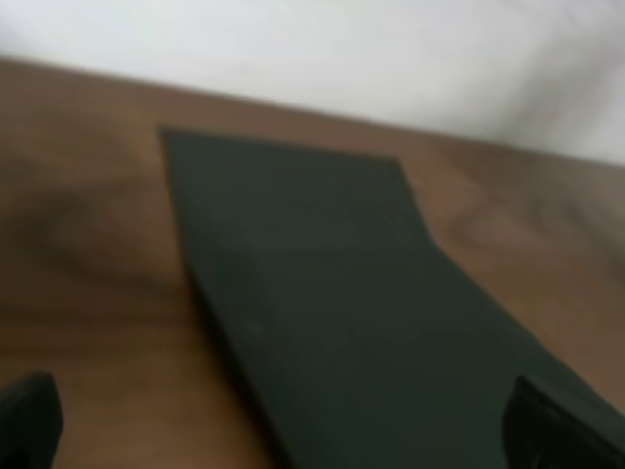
depth reading for the lid at pixel [350, 288] = 301 millimeters
z offset the spot at [228, 180] from the spot at [49, 381] = 200 millimeters
the spot at [409, 90] rearward offset from the spot at [316, 18] = 93 millimeters
depth at the spot at [505, 384] = 292 millimeters
